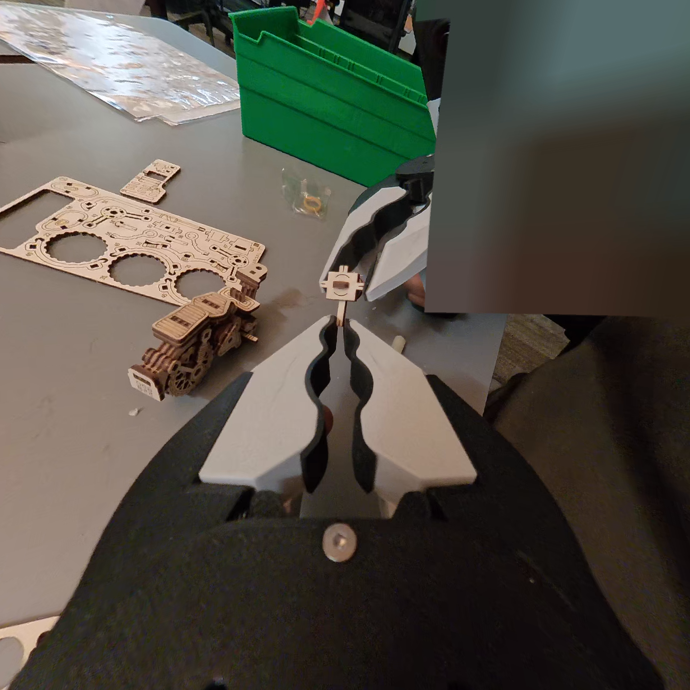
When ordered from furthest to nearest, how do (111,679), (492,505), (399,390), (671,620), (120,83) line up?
(120,83)
(671,620)
(399,390)
(492,505)
(111,679)

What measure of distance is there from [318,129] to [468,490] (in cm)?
40.0

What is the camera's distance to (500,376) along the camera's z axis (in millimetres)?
1299

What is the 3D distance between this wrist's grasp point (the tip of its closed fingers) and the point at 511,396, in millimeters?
178

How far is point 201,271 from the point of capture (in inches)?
8.70

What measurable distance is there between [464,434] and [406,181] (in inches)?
7.24

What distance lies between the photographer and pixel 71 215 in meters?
0.212

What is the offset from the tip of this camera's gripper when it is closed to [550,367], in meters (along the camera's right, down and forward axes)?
(0.180, 0.034, 0.102)

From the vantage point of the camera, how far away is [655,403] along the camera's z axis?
0.168m

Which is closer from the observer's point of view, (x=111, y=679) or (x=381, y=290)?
(x=111, y=679)

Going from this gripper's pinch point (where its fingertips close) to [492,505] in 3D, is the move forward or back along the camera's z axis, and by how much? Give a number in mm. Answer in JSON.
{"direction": "back", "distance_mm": 93}

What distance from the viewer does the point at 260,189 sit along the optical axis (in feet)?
1.012

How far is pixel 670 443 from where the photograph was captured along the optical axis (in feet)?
0.498

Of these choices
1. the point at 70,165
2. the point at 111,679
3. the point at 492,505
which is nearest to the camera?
the point at 111,679

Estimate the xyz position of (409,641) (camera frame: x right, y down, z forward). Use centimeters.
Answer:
(0.9, 4.1, 4.0)

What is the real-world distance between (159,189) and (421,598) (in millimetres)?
328

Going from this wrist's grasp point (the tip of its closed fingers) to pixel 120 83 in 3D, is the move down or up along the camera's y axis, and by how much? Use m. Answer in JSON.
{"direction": "up", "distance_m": 0.296}

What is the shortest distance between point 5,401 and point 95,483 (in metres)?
0.061

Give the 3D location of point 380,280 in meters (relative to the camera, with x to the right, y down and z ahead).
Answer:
(0.016, -0.029, 0.132)

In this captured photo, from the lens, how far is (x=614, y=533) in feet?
0.478

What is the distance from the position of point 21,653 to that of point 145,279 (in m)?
0.185

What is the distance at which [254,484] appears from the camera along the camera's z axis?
63 millimetres

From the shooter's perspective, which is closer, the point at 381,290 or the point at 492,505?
the point at 492,505

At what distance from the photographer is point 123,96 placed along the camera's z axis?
0.330m

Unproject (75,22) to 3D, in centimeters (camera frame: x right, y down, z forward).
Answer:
(-37.8, -45.3, 40.7)

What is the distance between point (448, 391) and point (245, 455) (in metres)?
0.060
